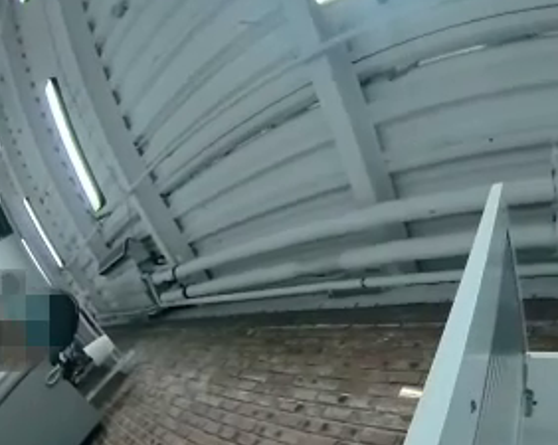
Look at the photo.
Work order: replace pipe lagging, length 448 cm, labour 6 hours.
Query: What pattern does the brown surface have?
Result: Rows of rectangular bricks
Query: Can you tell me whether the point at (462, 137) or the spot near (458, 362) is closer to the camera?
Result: The spot near (458, 362).
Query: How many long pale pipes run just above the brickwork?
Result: There are three long pale pipes just above the brickwork.
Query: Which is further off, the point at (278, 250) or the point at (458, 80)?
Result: The point at (278, 250).
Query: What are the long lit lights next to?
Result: The lit lights are next to the white ribbed wall or ceiling panels.
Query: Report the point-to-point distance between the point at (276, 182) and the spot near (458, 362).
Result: About 184.9 centimetres.
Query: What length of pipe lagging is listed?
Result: The listed length of pipe lagging is 448 cm.
